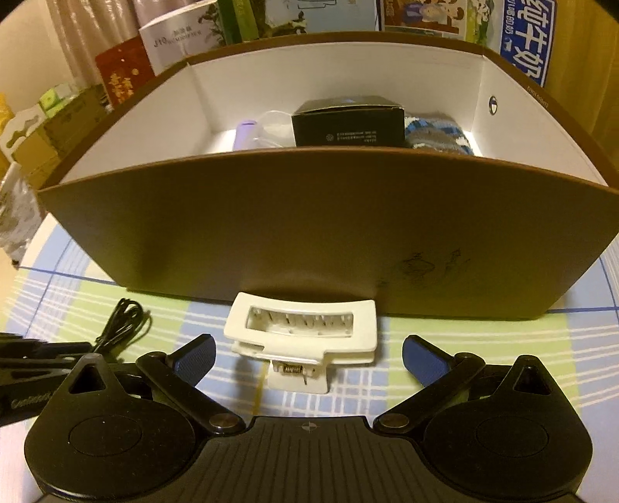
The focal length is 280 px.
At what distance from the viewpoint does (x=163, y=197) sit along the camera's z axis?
0.370ft

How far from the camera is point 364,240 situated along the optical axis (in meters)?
0.12

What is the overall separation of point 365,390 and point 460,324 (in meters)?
0.08

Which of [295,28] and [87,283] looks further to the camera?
[295,28]

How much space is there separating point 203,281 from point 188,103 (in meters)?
0.24

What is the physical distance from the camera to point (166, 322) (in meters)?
0.20

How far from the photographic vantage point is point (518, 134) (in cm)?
17.7

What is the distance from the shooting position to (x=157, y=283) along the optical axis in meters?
0.19

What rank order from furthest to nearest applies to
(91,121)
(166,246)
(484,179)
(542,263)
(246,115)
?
(91,121) > (246,115) > (166,246) > (542,263) > (484,179)

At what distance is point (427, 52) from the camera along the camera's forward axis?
21.9cm

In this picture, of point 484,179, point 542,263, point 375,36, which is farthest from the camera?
point 375,36

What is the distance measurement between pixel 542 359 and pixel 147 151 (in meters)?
0.37

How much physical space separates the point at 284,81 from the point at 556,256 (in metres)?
0.31

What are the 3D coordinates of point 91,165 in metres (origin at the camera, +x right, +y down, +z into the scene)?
(-0.168, -0.079, 0.167)

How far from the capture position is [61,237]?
0.914 feet

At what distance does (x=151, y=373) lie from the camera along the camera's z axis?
7.5 centimetres

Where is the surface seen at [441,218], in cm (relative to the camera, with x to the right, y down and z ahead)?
(5.0, -1.9, 10.1)

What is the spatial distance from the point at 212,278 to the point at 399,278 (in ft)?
0.35

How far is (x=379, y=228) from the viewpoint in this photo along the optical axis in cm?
11.2

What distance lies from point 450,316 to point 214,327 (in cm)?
16.1

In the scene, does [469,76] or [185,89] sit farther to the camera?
[185,89]

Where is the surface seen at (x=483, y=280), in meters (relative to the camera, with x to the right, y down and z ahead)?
(0.090, 0.007, 0.130)

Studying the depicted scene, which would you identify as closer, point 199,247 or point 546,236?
point 546,236
